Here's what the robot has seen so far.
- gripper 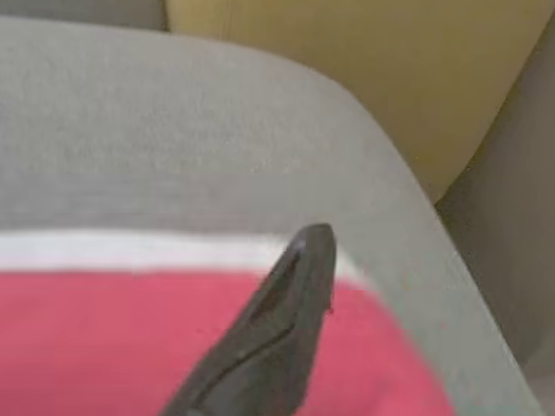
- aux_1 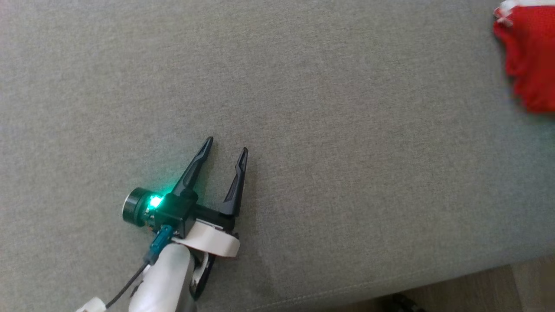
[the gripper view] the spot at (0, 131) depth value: 0.279 meters
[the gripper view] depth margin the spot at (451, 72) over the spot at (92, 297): 0.250 meters
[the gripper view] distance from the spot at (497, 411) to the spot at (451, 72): 0.325 meters
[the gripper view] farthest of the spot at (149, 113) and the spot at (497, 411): The spot at (149, 113)
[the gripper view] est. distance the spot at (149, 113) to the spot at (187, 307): 0.118 meters
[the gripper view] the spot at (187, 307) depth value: 0.231 meters
